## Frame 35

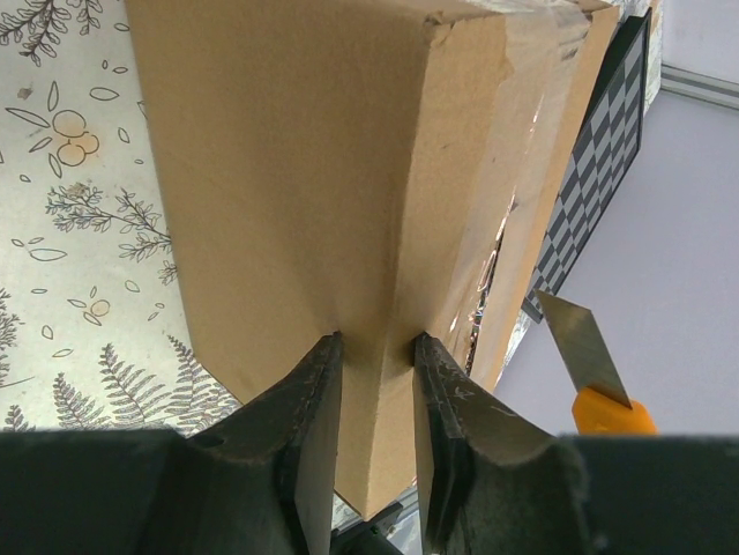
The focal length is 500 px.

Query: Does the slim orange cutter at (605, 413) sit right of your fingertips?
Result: yes
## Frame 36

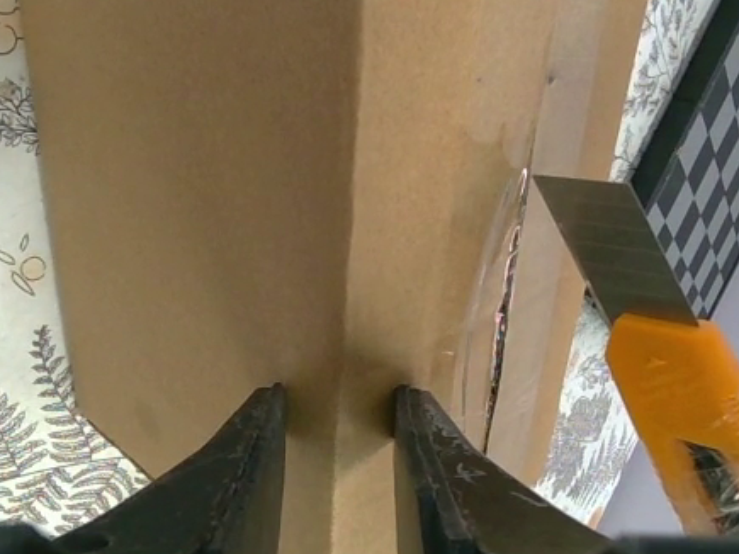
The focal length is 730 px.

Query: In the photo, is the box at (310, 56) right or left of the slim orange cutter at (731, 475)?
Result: left
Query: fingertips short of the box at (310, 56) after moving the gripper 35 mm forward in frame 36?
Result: no
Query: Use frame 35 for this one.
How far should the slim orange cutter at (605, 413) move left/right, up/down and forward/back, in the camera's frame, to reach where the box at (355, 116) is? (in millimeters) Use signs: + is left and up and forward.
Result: 70, 73, -38
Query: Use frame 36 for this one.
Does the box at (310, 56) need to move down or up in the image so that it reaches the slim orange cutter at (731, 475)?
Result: down
